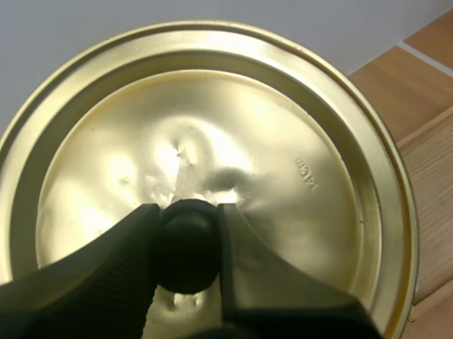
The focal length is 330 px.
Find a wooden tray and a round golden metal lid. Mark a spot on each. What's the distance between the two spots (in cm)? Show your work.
Wooden tray: at (445, 154), depth ≈ 42.3 cm
Round golden metal lid: at (216, 113), depth ≈ 14.5 cm
Difference across the image ≈ 29.1 cm
Depth difference = 42.3 - 14.5 = 27.8 cm
Straight-line distance = √(difference across the image² + depth difference²) = √(29.1² + 27.8²) = 40.2 cm
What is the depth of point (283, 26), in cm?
41.0
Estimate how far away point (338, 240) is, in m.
0.14
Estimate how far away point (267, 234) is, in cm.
13.9
